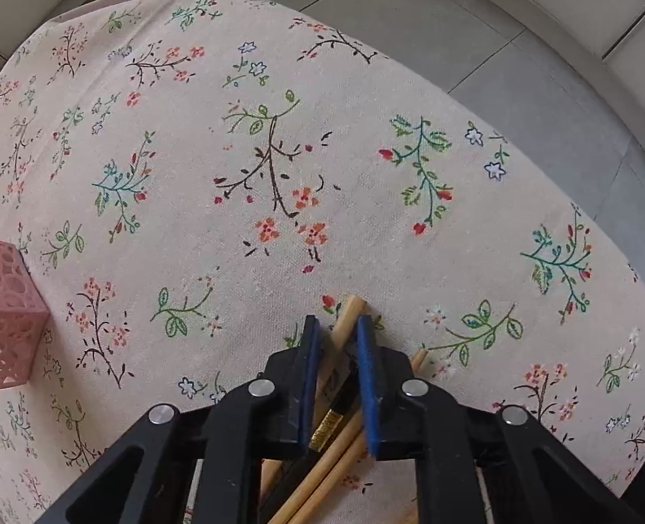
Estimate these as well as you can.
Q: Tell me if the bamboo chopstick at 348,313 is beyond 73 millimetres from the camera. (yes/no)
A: Yes
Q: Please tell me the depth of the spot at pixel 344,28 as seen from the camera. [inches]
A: 17 inches
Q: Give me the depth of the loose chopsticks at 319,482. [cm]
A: 12 centimetres
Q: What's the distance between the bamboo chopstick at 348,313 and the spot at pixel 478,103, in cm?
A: 44 centimetres
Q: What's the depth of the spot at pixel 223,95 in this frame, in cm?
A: 14 centimetres
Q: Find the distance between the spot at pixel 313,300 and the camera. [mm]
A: 129 millimetres
